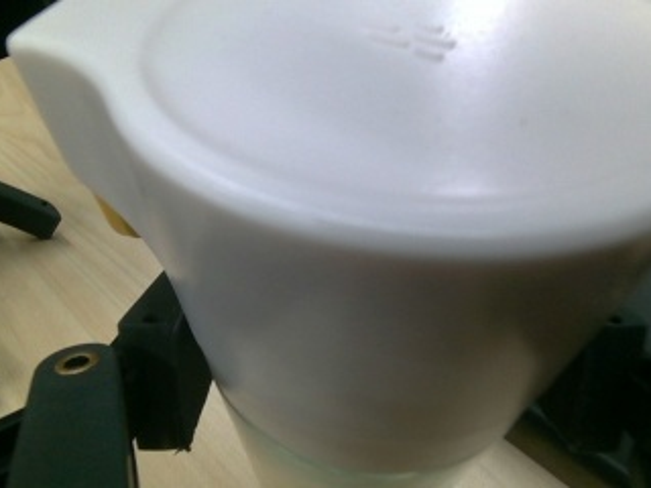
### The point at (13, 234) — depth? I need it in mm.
230 millimeters

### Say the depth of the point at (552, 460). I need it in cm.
13.2 centimeters

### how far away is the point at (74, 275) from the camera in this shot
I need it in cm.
21.1 centimeters

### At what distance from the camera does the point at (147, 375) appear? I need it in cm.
6.9 centimeters

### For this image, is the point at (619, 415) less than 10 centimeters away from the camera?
Yes

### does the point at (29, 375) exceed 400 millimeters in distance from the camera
No

